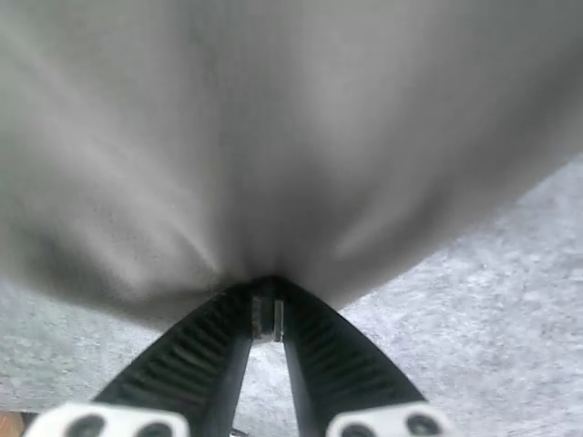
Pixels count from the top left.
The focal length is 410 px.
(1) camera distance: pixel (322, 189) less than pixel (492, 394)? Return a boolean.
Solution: true
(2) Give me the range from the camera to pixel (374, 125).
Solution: 9.4 centimetres
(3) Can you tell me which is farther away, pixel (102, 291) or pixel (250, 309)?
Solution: pixel (102, 291)
